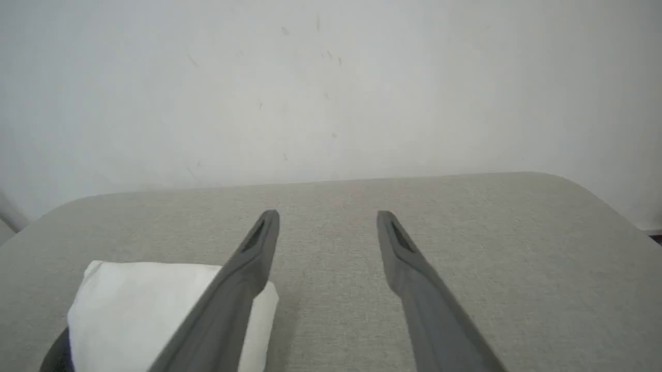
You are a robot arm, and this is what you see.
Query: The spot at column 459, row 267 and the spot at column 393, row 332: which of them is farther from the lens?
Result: Comparing how far the spot at column 459, row 267 and the spot at column 393, row 332 are from the camera, the farther is the spot at column 459, row 267.
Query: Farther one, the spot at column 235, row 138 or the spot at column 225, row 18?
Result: Seen from the camera, of the spot at column 235, row 138 and the spot at column 225, row 18 the further one is the spot at column 235, row 138.
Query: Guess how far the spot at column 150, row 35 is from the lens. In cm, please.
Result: The estimated depth of the spot at column 150, row 35 from the camera is 48.8 cm.
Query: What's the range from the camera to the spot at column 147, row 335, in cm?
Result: From the look of it, the spot at column 147, row 335 is 20.0 cm from the camera.
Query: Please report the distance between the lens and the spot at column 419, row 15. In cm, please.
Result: Looking through the camera, the spot at column 419, row 15 is about 45.2 cm away.
